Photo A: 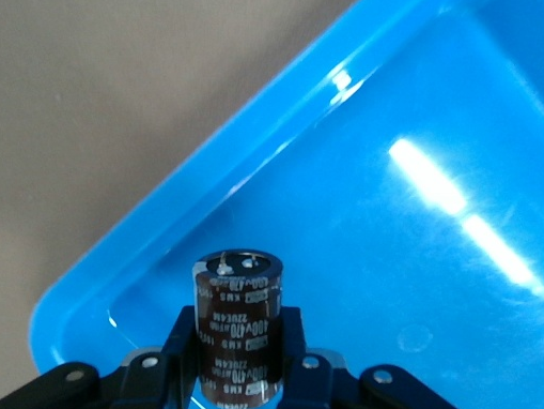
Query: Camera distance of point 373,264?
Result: About 19.3 centimetres.
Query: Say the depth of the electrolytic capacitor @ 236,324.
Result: 13.0 centimetres, roughly.
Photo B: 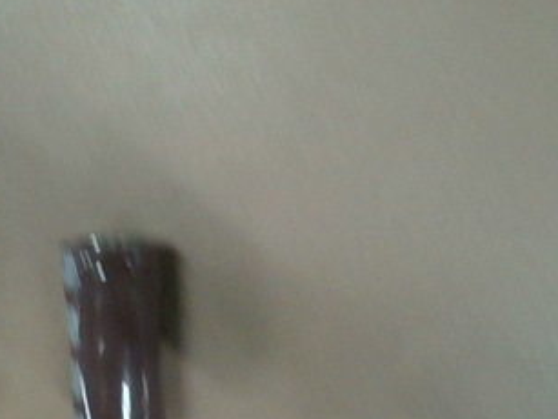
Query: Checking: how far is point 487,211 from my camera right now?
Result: Close to 21.5 centimetres.
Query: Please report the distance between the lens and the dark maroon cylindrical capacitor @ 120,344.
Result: Somewhere near 19.5 centimetres.
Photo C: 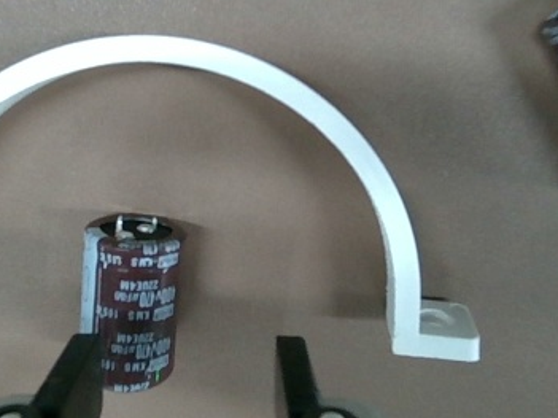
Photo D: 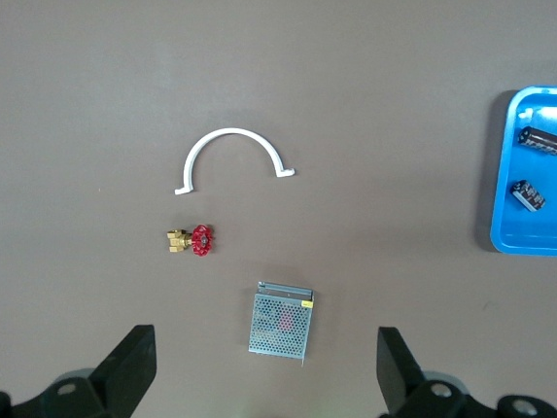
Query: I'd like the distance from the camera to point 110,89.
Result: 62.8 centimetres, roughly.
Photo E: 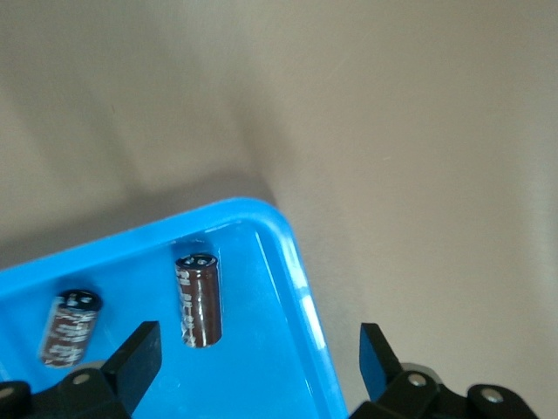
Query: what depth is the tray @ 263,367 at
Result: Roughly 28.0 centimetres from the viewpoint.
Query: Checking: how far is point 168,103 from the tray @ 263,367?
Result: ~21.7 centimetres
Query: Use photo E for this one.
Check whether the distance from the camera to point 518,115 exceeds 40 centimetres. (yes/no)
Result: No.
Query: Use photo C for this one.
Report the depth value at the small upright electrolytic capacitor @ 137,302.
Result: Approximately 17.5 centimetres.
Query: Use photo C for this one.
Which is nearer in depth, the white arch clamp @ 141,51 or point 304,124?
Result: The closer one is the white arch clamp @ 141,51.
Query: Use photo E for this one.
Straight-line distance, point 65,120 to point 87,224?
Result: About 7.2 centimetres apart.
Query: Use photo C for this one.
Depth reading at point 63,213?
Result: 19.4 centimetres, roughly.
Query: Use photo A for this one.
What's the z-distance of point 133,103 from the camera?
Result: It's roughly 18.0 centimetres from the lens.
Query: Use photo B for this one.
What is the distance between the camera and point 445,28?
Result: Roughly 21.3 centimetres from the viewpoint.
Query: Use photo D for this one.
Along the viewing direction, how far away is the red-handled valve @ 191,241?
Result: 62.7 centimetres.
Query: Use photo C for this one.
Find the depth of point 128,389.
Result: That's 18.2 centimetres.
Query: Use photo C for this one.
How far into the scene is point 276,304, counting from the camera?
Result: It's about 20.8 centimetres away.
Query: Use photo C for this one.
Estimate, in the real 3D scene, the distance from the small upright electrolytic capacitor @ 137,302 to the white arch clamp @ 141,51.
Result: Somewhere around 7.0 centimetres.
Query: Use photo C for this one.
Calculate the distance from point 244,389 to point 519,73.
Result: Approximately 13.6 centimetres.
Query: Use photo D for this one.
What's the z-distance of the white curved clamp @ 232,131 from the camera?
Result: It's 60.7 centimetres away.
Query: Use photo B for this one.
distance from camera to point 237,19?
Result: I'd estimate 21.5 centimetres.
